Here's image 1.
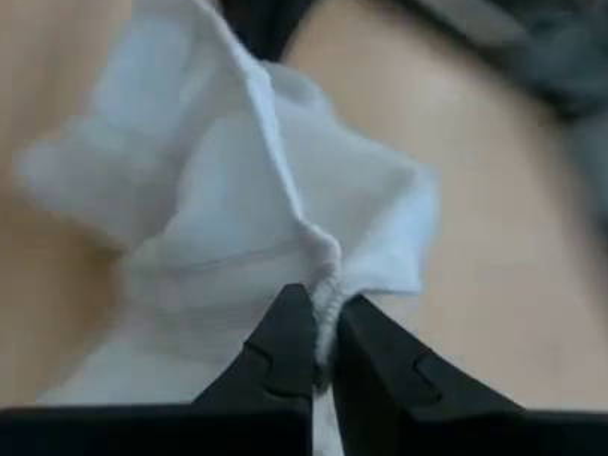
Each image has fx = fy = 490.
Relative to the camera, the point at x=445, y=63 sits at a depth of 59.5cm.
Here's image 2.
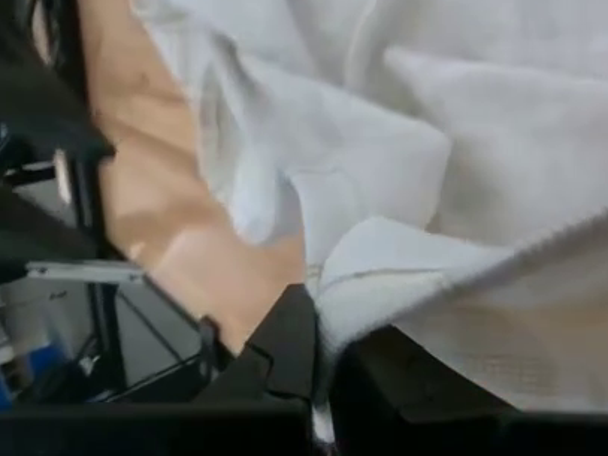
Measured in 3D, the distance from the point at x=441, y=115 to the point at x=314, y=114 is 6.1cm.
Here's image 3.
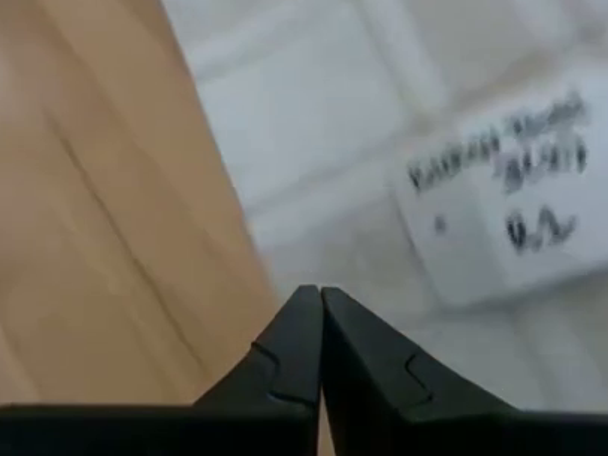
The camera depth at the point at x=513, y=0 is 10.3cm.
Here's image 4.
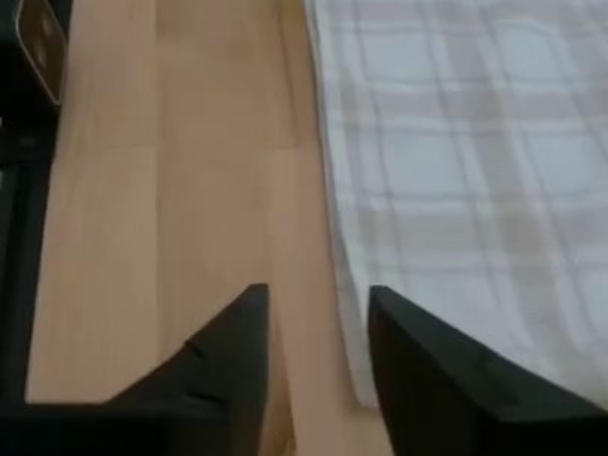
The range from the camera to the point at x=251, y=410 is 7.7cm.
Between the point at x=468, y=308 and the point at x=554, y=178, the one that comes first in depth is the point at x=468, y=308.
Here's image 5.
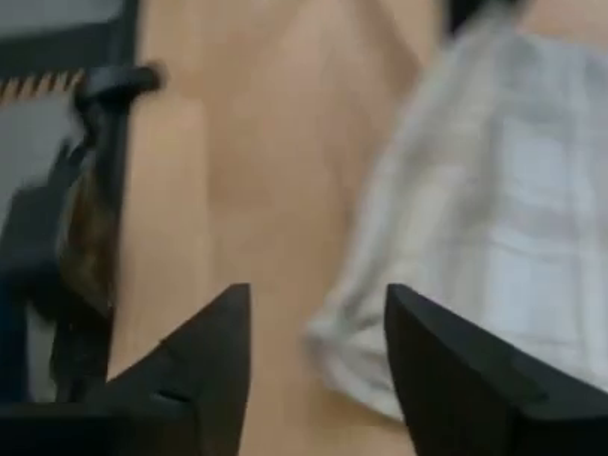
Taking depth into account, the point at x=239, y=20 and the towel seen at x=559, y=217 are 26.6cm apart.
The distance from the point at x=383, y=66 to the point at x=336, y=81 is 3.3cm.
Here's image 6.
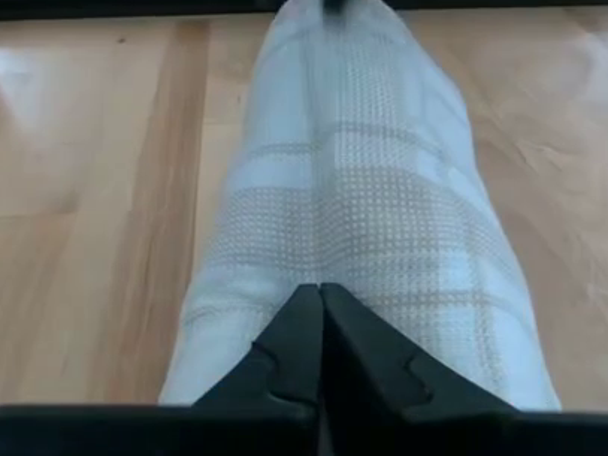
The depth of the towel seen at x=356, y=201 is 12.2cm.
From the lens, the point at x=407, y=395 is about 6.2cm away.
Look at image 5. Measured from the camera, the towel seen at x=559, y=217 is 22.6cm away.
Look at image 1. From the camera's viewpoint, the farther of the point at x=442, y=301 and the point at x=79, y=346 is the point at x=442, y=301.
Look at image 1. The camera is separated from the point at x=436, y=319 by 33.8cm.
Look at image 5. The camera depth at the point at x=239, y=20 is 36.6cm.
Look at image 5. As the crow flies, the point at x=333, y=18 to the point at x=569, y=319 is 26.3cm.
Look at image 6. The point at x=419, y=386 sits 6.4cm from the camera.
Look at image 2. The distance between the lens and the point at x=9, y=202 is 15.1cm.
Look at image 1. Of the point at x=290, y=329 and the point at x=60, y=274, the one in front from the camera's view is the point at x=290, y=329.
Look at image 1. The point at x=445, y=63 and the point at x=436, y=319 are 37.6cm apart.
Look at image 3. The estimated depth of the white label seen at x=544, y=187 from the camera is 10.0cm.
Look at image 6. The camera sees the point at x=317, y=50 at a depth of 16.6cm.
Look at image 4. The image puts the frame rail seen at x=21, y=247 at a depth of 18.6cm.
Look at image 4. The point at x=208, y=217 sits 20.5cm from the camera.
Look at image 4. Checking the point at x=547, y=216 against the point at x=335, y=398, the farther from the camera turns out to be the point at x=547, y=216.
